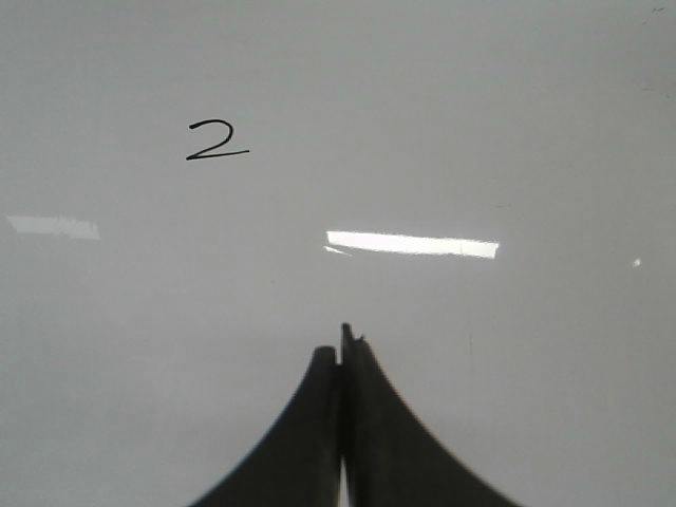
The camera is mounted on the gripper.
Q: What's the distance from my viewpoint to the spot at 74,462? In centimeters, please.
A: It's roughly 36.5 cm from the lens.
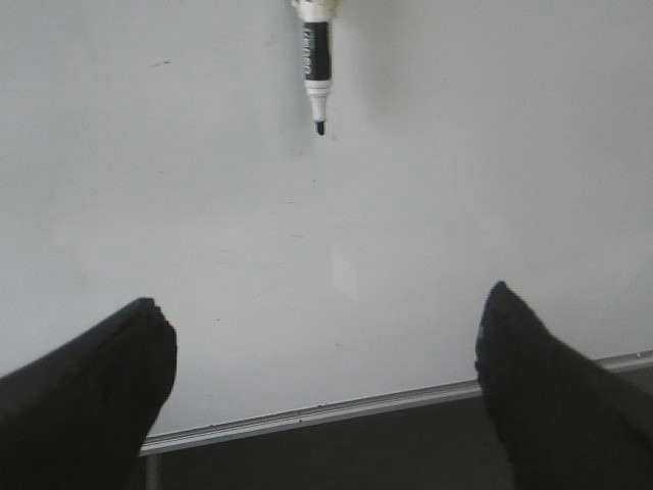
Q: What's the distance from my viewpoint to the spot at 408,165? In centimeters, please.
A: It's roughly 32.0 cm from the lens.
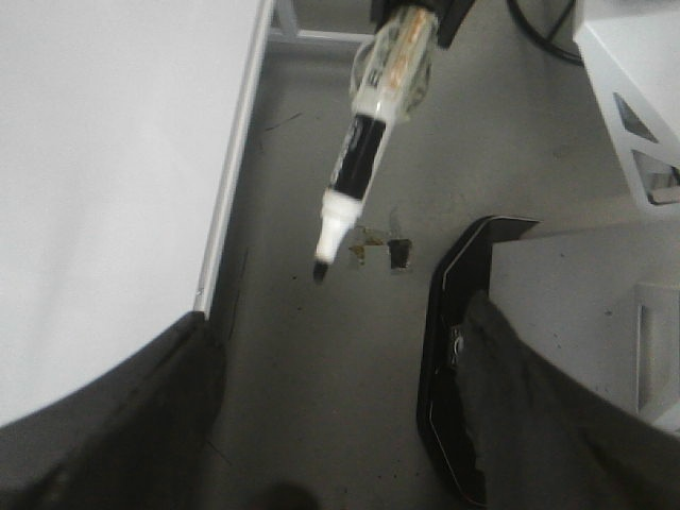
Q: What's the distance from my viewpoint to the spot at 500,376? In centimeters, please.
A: It's roughly 9.6 cm from the lens.
